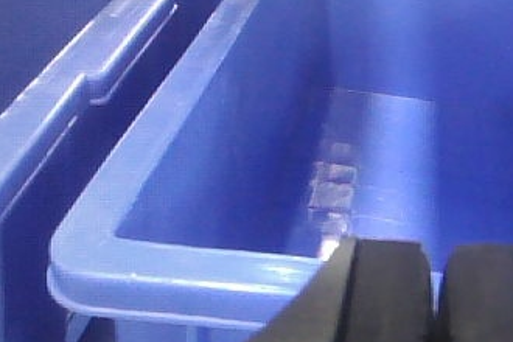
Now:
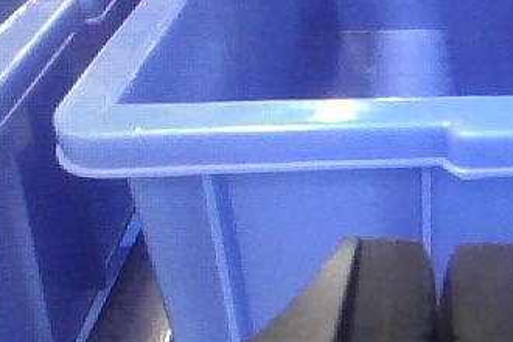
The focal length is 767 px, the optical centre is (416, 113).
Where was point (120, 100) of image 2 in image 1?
[118, 231]
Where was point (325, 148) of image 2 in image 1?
hidden
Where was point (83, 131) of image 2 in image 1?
[78, 268]
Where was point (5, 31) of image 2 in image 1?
[10, 118]
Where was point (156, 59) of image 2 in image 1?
[157, 175]
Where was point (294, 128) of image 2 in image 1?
[286, 293]
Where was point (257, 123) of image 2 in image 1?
[251, 283]
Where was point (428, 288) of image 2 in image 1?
on the gripper
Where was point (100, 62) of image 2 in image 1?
[102, 178]
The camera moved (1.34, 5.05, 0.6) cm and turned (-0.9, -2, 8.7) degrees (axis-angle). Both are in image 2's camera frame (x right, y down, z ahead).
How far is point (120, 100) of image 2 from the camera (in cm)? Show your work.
Same point in image 1: (118, 231)
Lens distortion: small
With the camera's turn undone = (118, 231) rotated by (0.9, 2, -8.7) degrees = (169, 258)
Parallax in y = 258 - 100 = 158 px
Pixels from centre = 258 - 113 = 145 px
Depth = (focal length * move down - pixels from centre * move ahead) / parallax = (767 * 5.05 - 145 * 0.6) / 158 = (3873.35 - 87) / 158 = 3786.35 / 158 = 24.0 cm
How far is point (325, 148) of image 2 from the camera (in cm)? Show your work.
Same point in image 1: hidden, so can't triangulate
Depth: about 23.0 cm
